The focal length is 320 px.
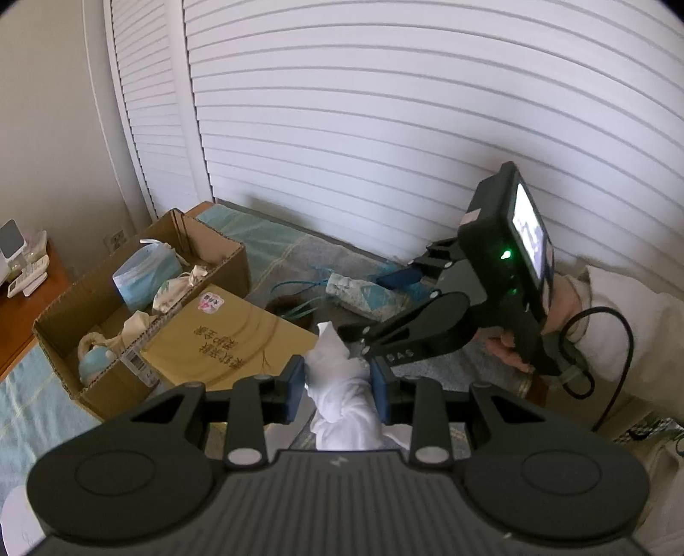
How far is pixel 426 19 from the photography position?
0.193 meters

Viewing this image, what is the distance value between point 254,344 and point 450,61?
0.284 m

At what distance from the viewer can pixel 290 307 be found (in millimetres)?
311

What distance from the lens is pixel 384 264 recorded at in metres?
0.381

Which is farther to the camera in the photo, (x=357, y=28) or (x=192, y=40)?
(x=192, y=40)

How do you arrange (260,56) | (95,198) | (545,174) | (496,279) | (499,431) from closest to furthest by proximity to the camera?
1. (499,431)
2. (496,279)
3. (545,174)
4. (260,56)
5. (95,198)

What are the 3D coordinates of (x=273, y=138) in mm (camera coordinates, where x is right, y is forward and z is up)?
(-86, 377, 194)

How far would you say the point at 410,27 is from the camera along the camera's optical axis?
0.672ft

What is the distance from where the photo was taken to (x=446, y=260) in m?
0.282

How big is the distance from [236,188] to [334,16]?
0.321 metres

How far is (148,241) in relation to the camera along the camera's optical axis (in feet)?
1.061

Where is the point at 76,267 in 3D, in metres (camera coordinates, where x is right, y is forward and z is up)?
(-0.802, 0.726, 0.062)

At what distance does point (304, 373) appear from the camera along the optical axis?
13.7 cm

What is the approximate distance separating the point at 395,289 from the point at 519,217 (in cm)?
18.7

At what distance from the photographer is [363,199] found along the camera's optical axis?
1.191 feet

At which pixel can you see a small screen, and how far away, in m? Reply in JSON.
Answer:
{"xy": [530, 231], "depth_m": 0.174}

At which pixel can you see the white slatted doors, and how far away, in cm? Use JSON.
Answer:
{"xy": [428, 107], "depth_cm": 25.1}

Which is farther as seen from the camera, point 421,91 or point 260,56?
point 260,56

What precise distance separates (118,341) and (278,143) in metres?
0.302
